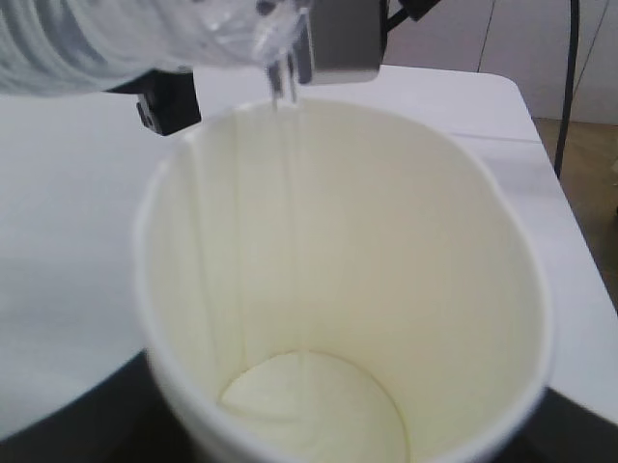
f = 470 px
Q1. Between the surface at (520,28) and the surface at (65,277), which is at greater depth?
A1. the surface at (520,28)

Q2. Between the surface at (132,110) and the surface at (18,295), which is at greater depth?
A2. the surface at (132,110)

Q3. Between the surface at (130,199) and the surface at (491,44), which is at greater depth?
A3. the surface at (491,44)

